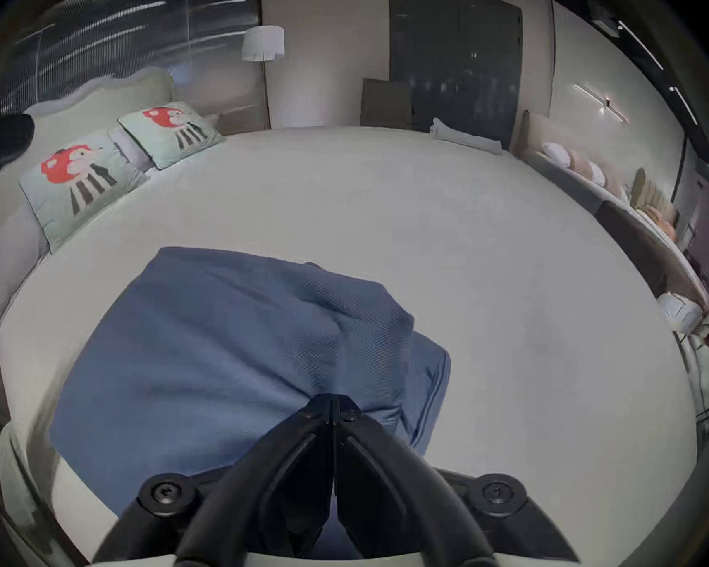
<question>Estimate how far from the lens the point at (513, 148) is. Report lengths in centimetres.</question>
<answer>I'd estimate 210.0 cm.</answer>
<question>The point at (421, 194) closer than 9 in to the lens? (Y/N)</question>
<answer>N</answer>
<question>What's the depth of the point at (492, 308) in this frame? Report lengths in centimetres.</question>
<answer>Maybe 17.5 cm.</answer>
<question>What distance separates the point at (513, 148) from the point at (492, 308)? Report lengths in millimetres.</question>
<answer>Around 3092 mm.</answer>
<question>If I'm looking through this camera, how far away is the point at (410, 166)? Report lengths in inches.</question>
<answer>18.1 in, roughly.</answer>
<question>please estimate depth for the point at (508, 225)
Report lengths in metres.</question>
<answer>The camera is 0.289 m from the point at (508, 225).</answer>
